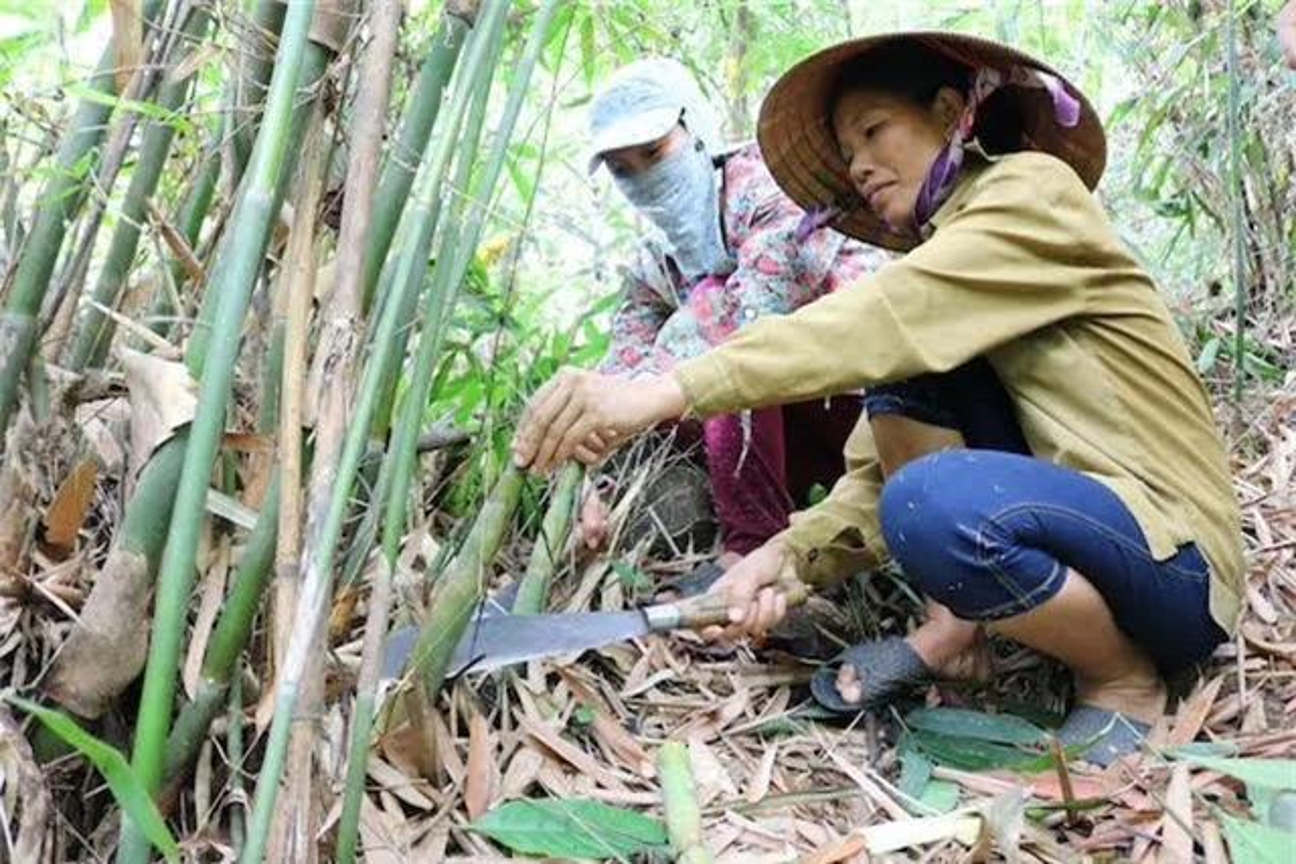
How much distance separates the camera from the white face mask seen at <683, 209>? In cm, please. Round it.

~335 cm

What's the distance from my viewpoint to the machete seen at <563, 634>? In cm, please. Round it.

~248 cm

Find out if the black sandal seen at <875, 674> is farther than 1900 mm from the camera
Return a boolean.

True

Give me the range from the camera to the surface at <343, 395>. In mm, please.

~1962 mm

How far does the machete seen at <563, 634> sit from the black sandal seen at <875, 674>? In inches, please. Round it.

~18 in

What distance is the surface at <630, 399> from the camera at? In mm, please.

~2360 mm

